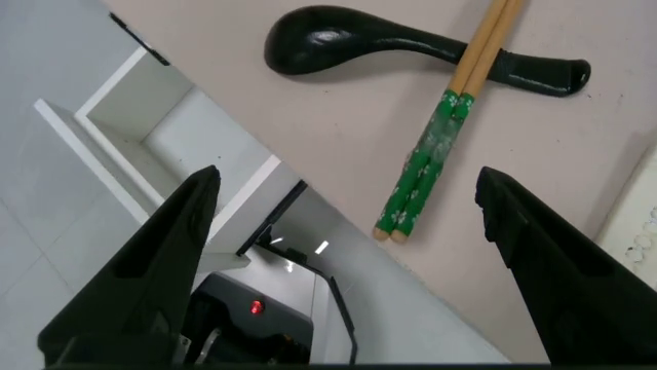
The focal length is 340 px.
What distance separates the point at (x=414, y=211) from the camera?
140 mm

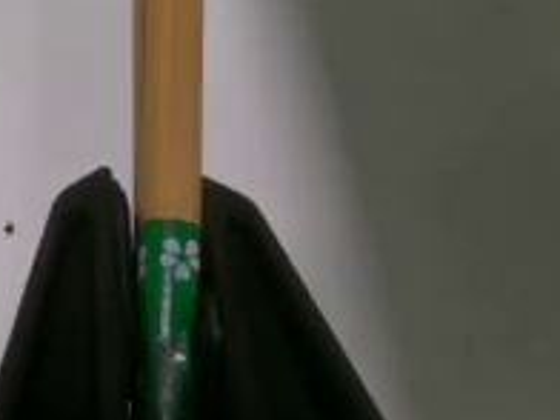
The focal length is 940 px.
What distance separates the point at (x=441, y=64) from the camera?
377 mm

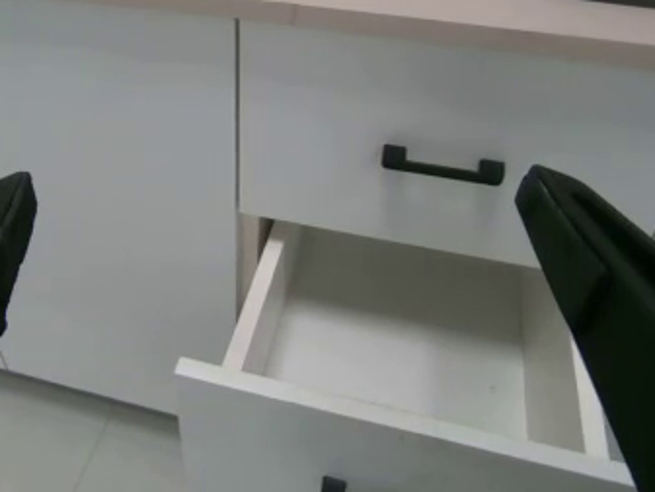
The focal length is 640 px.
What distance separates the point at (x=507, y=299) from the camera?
831 mm

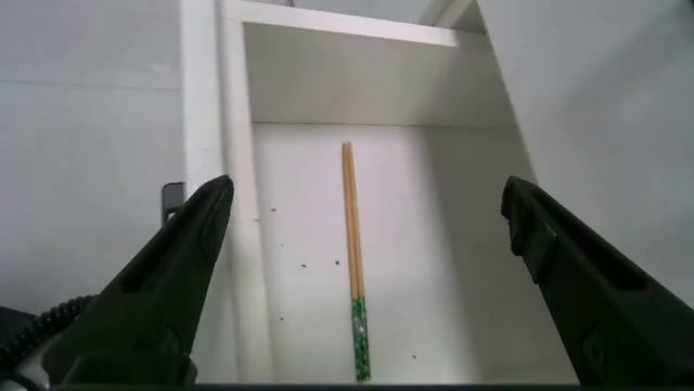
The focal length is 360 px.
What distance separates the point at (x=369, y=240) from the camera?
356 mm

